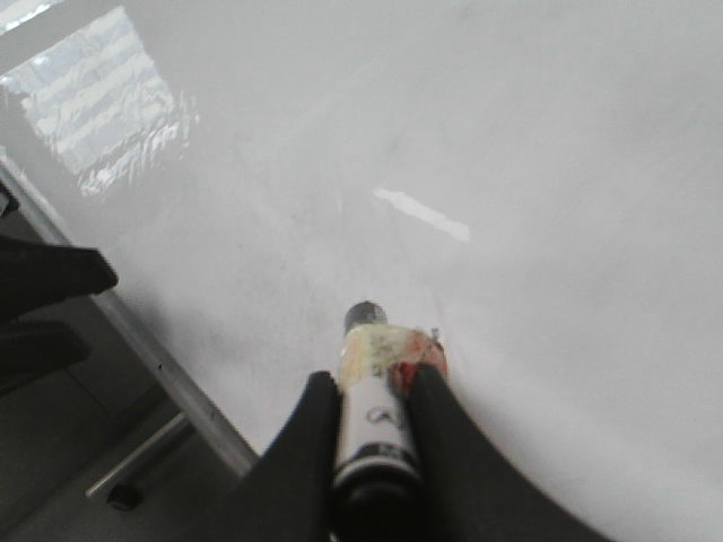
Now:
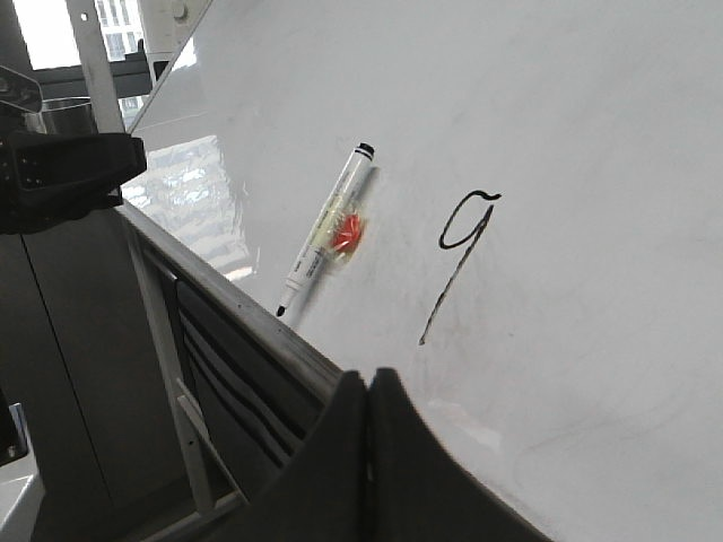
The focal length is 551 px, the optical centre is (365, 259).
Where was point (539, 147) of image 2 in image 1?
[512, 227]
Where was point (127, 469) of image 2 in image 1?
[114, 386]
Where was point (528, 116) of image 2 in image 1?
[491, 168]
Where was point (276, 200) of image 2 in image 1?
[176, 216]
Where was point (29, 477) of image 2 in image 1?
out of view
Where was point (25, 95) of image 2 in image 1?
moved
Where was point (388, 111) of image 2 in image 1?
[294, 105]
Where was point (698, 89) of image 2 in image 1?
out of view
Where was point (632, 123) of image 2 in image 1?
[648, 221]
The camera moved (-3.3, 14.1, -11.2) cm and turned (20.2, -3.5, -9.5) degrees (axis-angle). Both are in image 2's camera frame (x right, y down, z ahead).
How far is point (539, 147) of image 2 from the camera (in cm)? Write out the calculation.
Match in image 1: (512, 227)
Lens distortion: small
Without the rotation = (512, 227) rotated by (-20.2, 3.5, 9.5) degrees = (544, 457)
Parallax in y = 457 - 147 = 310 px
Pixels from centre = 457 - 259 = 198 px
Depth = (focal length * move down - pixels from centre * move ahead) / parallax = (551 * 14.1 - 198 * (-11.2)) / 310 = (7769.1 - (-2217.6)) / 310 = 9986.7 / 310 = 32.2 cm
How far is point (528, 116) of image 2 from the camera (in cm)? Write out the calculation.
Match in image 1: (491, 168)
Lens distortion: small
Without the rotation = (491, 168) rotated by (-20.2, 3.5, 9.5) degrees = (526, 389)
Parallax in y = 389 - 116 = 273 px
Pixels from centre = 389 - 259 = 130 px
Depth = (focal length * move down - pixels from centre * move ahead) / parallax = (551 * 14.1 - 130 * (-11.2)) / 273 = (7769.1 - (-1456)) / 273 = 9225.1 / 273 = 33.8 cm
